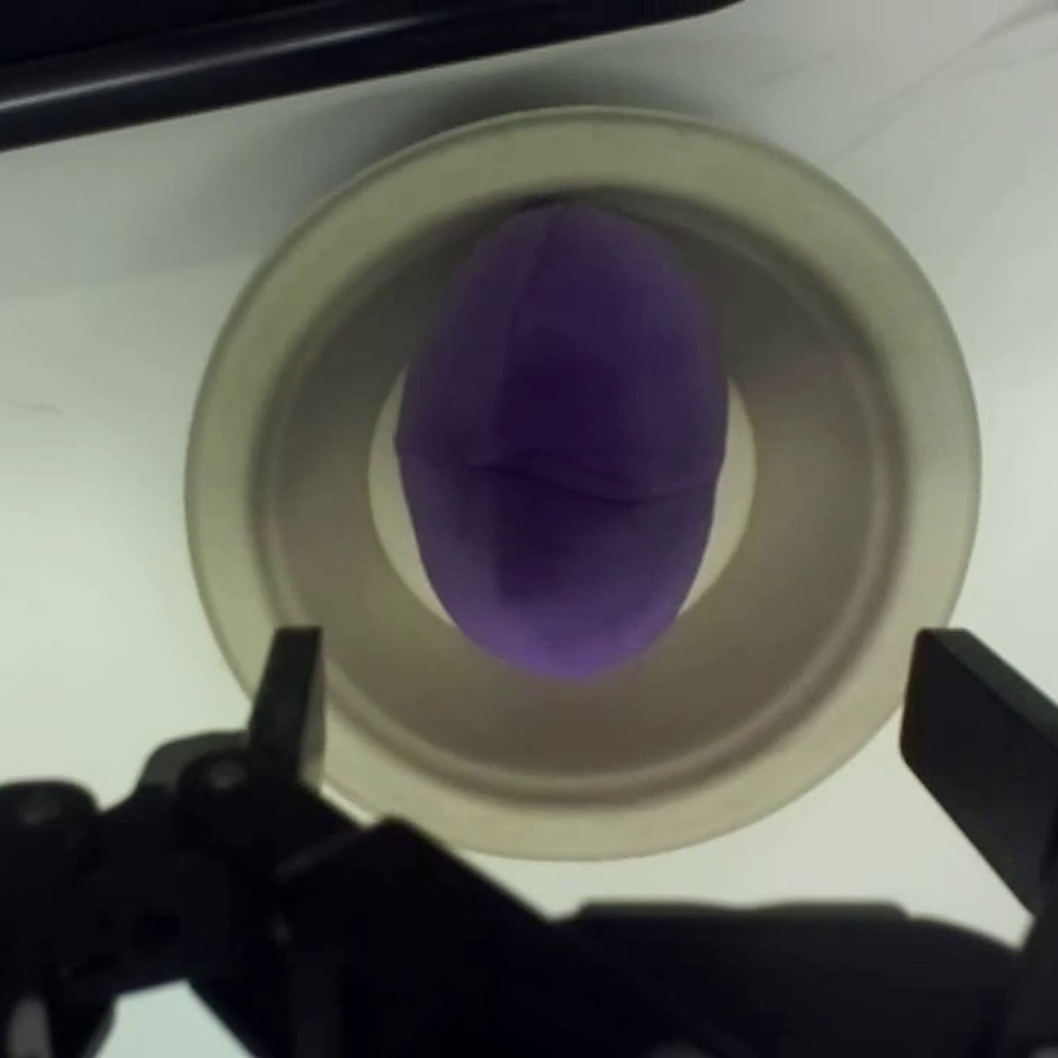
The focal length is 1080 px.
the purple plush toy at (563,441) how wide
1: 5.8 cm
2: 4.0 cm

1

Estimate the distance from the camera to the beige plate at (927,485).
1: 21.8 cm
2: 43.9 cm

1

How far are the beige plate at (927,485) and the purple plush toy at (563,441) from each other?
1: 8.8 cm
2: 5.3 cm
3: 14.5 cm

1

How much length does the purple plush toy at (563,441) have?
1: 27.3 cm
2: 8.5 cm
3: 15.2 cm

2

